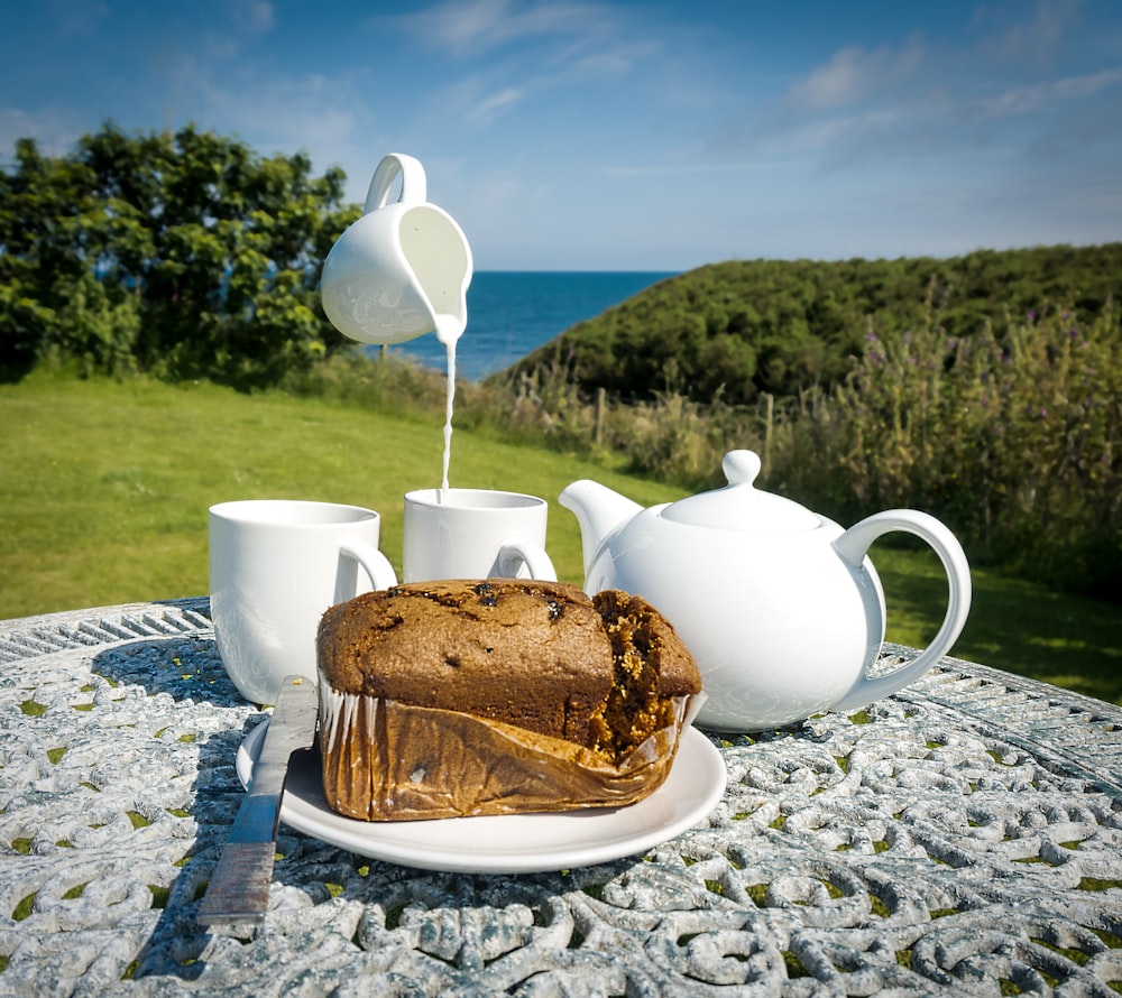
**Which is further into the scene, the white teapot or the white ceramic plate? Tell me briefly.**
The white teapot sits farther back.

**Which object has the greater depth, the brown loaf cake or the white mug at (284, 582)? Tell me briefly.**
That's the white mug.

